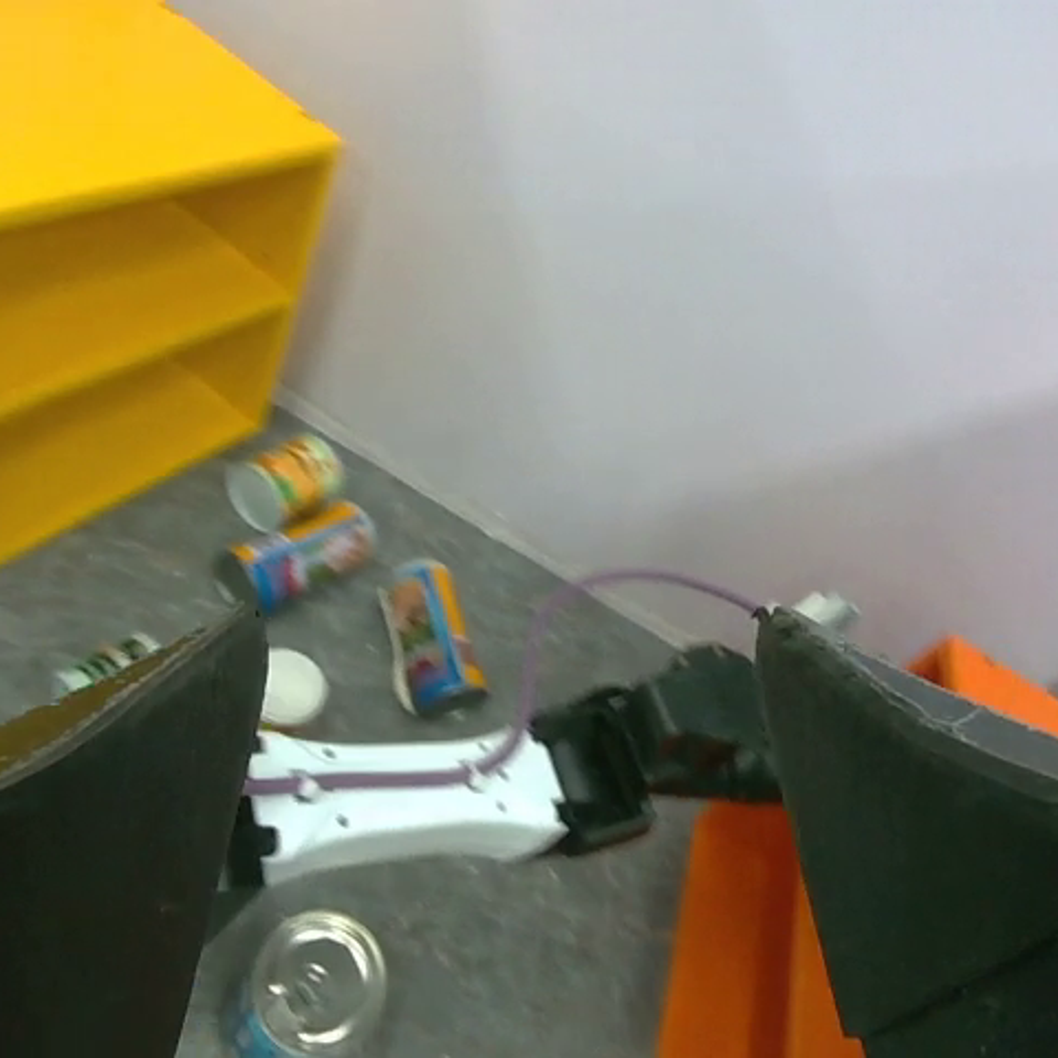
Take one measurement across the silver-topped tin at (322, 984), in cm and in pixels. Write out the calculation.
Real size: about 8.9 cm
Edge pixels: (241, 984), (386, 984)
Apparent size = 386 - 241 = 145 px
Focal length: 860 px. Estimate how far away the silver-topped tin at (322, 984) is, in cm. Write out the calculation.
Distance = focal length * real size / apparent size = 860 * 8.9 / 145 = 52.8 cm
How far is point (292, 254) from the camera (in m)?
0.78
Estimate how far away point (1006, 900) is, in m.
0.07
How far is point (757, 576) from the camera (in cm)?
94.0
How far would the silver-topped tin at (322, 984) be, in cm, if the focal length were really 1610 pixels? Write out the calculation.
Distance = focal length * real size / apparent size = 1610 * 8.9 / 145 = 98.8 cm
